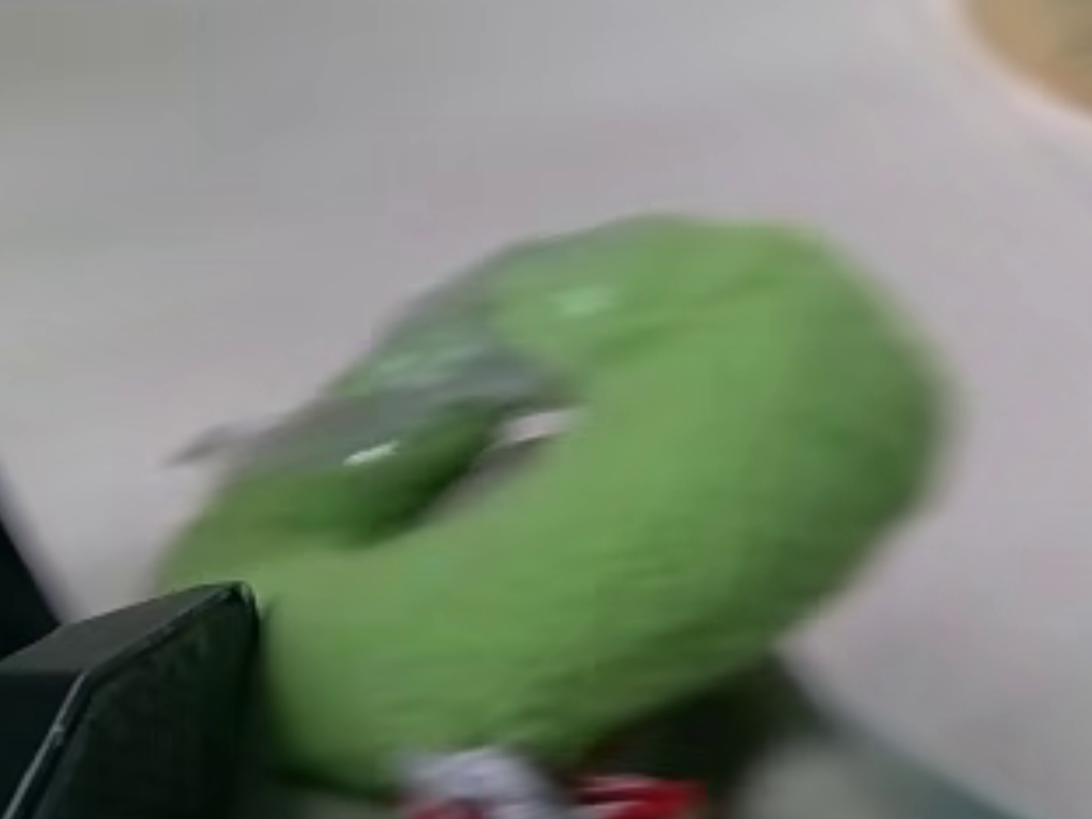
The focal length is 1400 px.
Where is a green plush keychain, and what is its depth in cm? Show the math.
Pixel: (740, 386)
Edges: (276, 700), (870, 285)
Size in the image = √((870 - 276)² + (700 - 285)²) = 725 px
True size ≈ 5.3 cm
Depth = focal length × true size / size in the image = 1400 × 5.3 / 725 = 10.2 cm
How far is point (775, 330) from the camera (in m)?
0.100
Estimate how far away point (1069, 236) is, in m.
0.346
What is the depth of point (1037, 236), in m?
0.346
